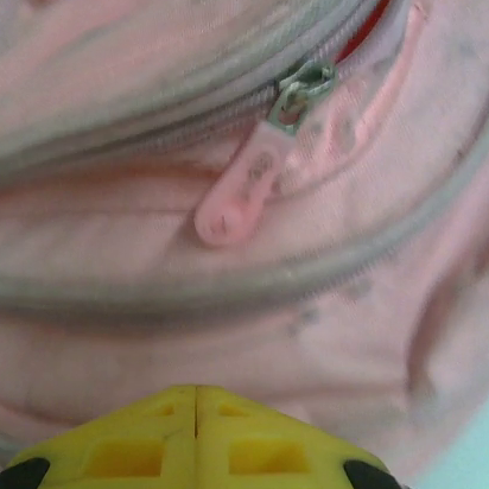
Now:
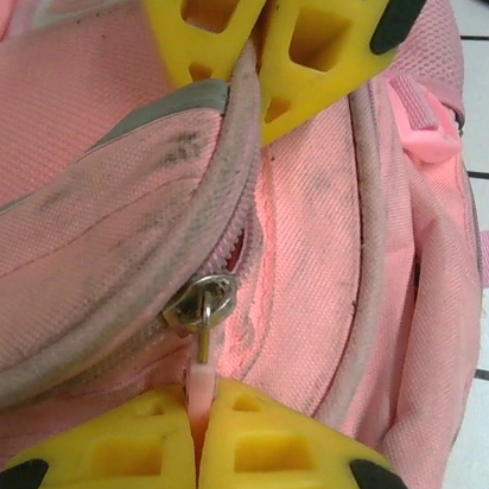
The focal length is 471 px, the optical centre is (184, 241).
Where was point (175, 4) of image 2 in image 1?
out of view
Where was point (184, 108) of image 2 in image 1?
moved
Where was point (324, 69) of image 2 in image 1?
out of view
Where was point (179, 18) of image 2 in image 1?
out of view
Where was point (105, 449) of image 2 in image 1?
on the gripper
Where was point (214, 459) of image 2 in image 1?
on the gripper
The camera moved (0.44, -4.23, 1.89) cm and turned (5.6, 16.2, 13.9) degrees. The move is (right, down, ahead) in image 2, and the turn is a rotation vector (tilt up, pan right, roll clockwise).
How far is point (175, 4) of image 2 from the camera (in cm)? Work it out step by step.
In image 1: out of view, so can't triangulate
Depth by eye ≈ 8.9 cm
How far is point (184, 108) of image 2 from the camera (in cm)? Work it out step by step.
In image 1: it moved, so can't triangulate
Depth by eye ≈ 9.2 cm
